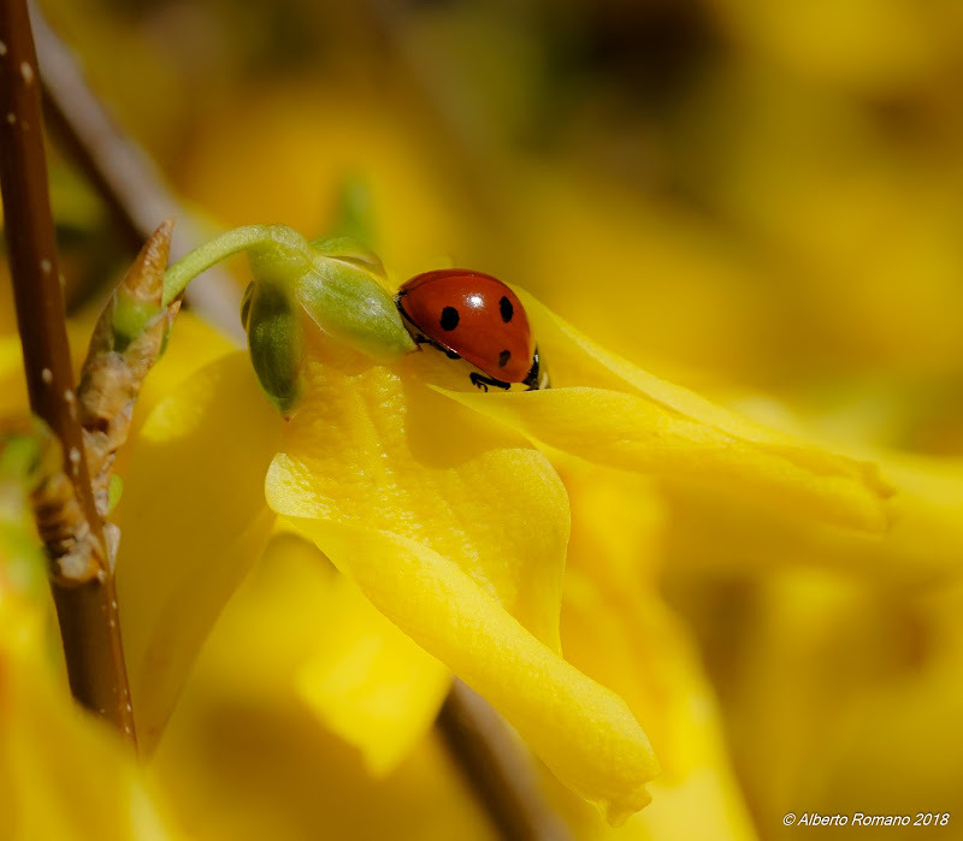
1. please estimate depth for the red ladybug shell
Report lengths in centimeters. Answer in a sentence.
I'd say 7.9 centimeters.
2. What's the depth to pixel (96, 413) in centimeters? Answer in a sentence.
I'd estimate 6.9 centimeters.
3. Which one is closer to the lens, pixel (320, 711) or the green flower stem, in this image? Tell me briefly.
The green flower stem, it seems.
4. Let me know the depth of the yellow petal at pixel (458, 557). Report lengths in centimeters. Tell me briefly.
About 7.6 centimeters from the camera.
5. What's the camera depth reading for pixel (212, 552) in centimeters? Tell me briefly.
Approximately 7.9 centimeters.
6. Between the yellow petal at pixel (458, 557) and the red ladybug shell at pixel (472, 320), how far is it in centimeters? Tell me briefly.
~1.0 centimeters
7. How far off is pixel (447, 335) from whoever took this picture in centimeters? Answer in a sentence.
It's roughly 7.7 centimeters from the lens.
